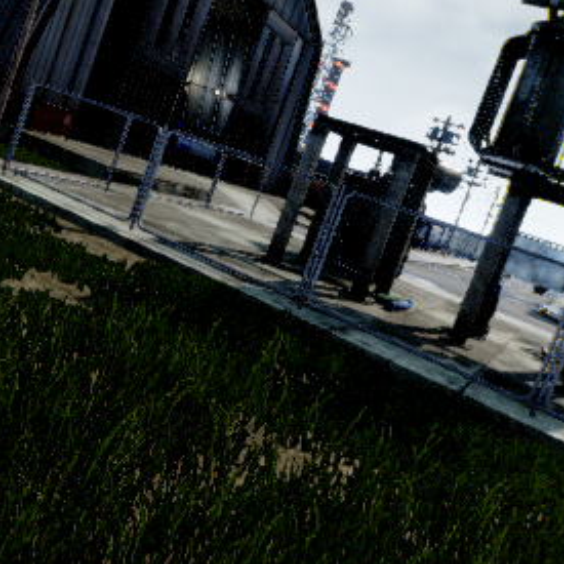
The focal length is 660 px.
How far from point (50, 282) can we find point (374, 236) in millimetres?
8217

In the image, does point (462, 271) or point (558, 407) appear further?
point (462, 271)

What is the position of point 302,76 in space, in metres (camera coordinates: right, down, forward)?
(1.33, -14.19, 44.08)

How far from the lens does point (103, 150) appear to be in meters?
27.2

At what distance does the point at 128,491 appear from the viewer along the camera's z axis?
11.9ft

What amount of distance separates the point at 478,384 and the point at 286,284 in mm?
4230

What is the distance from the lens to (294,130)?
4595cm

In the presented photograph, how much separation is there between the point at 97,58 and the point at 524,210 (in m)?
18.6

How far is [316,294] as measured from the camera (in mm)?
13593

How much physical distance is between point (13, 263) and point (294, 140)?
133ft

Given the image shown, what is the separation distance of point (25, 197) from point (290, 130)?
113 ft

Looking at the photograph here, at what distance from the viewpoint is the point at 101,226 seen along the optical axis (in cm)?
1205

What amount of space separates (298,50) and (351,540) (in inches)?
1630

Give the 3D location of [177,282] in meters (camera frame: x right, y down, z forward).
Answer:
(-1.56, -0.04, 9.59)

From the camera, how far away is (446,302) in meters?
21.8

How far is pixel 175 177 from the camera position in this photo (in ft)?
88.0

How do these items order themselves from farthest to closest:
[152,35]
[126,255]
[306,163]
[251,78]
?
1. [251,78]
2. [152,35]
3. [306,163]
4. [126,255]

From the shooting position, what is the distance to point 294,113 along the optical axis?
4520 cm

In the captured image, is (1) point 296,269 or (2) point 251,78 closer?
(1) point 296,269

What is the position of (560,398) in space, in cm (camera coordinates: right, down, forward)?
(476, 193, 1229)

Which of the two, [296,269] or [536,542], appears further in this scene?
[296,269]

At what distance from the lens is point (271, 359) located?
6.94 meters

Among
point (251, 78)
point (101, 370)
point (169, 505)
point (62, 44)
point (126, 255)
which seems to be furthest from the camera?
point (251, 78)
